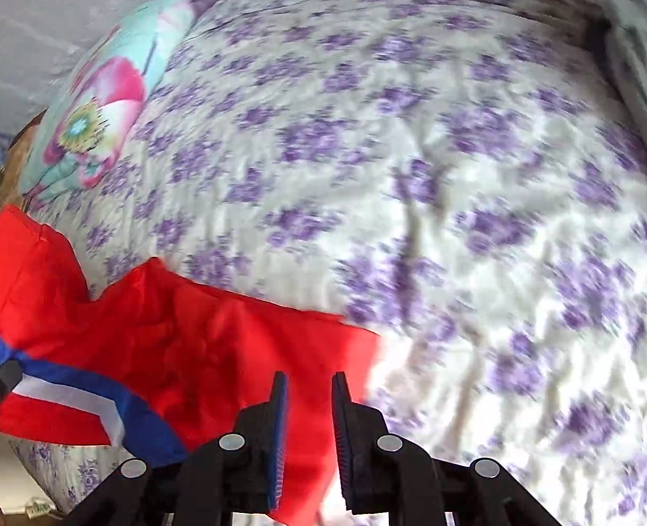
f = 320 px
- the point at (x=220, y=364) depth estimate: 199 millimeters
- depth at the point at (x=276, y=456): 66 millimeters
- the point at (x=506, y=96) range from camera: 237 millimeters
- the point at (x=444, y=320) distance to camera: 202 millimeters
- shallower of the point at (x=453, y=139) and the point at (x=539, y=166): the point at (x=539, y=166)
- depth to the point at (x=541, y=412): 157 millimeters
